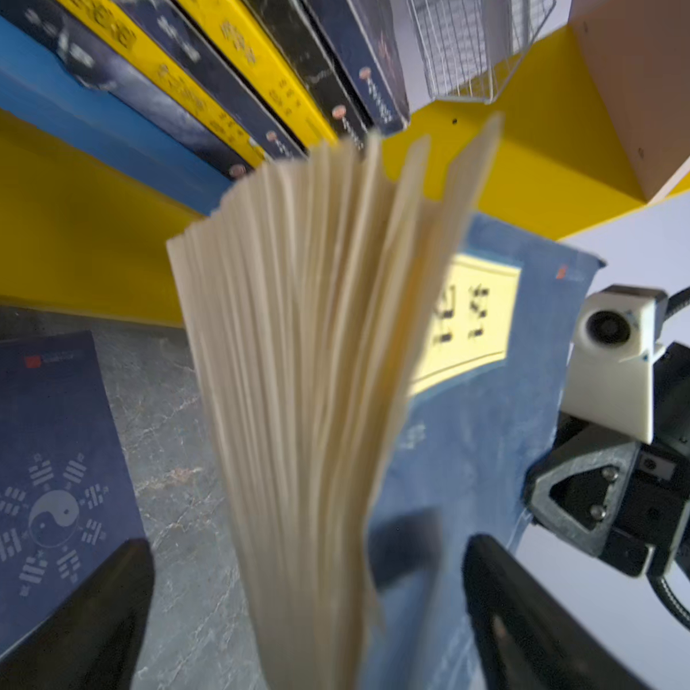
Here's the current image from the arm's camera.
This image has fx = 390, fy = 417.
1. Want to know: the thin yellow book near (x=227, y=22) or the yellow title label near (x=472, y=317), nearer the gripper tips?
the yellow title label
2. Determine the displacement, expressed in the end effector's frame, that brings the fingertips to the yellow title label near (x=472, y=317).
50 mm right, 44 mm up, 39 mm forward
